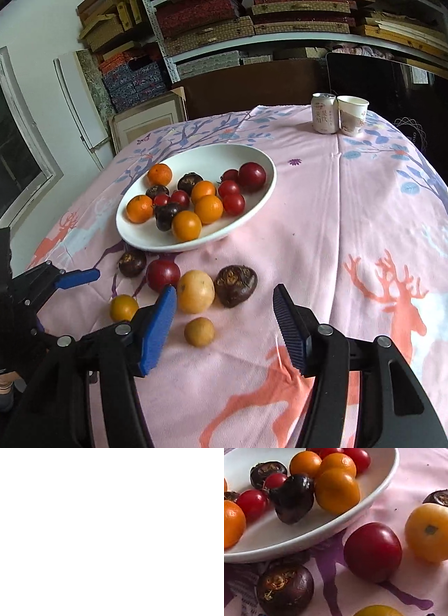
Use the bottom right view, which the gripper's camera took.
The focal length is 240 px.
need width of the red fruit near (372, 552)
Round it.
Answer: 4 cm
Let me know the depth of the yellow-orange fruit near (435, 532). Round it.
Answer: 15 cm
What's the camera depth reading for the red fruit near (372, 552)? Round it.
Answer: 15 cm
